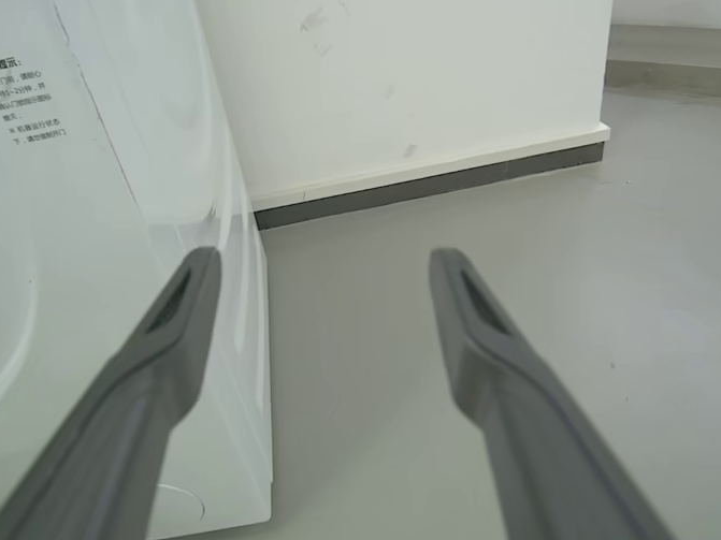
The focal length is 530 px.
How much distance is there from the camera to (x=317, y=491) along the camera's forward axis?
2.042 feet

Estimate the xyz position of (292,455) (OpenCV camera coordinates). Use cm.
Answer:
(-8.5, 22.7, 66.0)

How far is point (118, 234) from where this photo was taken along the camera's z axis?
0.33m

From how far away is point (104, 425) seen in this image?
0.227ft

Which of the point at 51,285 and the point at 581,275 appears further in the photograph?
the point at 581,275

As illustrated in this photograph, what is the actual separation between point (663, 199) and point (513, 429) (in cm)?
104.6

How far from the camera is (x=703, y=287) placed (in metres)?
0.80

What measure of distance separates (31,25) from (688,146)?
1200mm

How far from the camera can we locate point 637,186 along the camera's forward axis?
1.02 m

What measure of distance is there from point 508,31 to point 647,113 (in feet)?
1.76

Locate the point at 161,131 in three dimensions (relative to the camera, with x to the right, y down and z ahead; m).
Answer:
(-0.159, -0.111, 0.404)

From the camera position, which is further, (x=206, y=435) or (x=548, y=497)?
(x=206, y=435)

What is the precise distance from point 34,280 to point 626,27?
1695 mm

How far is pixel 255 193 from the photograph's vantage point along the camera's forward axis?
101.2 cm

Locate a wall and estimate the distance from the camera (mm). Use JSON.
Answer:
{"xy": [386, 13], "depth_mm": 840}

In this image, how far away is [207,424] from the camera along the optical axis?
45.2cm

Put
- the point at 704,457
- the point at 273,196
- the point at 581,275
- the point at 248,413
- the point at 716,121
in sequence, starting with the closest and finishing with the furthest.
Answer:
the point at 248,413, the point at 704,457, the point at 581,275, the point at 273,196, the point at 716,121

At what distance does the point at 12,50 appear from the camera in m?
0.25
